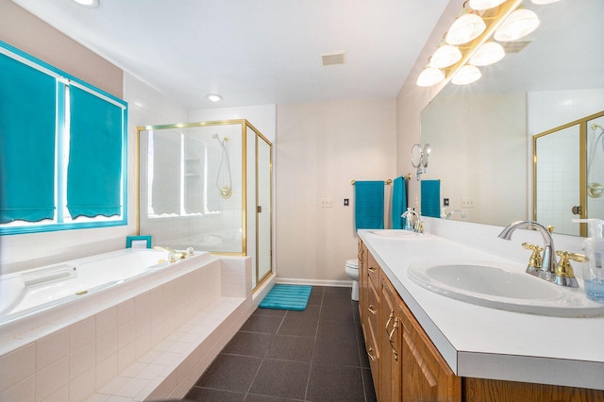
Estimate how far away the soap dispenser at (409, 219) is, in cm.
194.4
